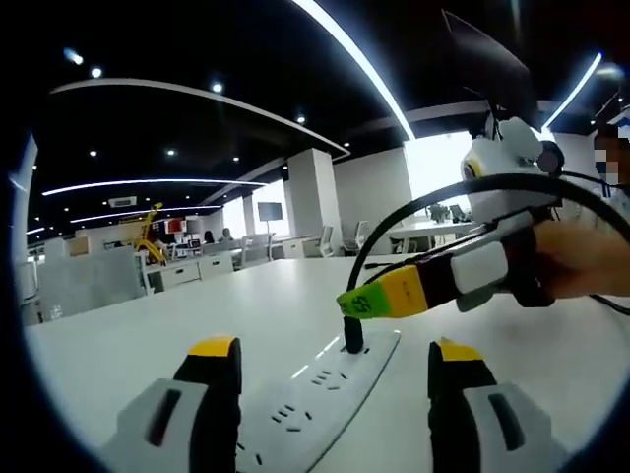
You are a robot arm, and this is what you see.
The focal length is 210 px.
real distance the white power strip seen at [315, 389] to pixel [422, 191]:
4.62 meters
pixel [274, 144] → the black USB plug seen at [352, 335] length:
4.43 meters
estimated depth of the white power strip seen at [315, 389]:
0.12 meters
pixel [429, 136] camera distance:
3.78 meters
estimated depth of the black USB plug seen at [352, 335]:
0.16 meters
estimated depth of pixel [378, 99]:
2.75 meters
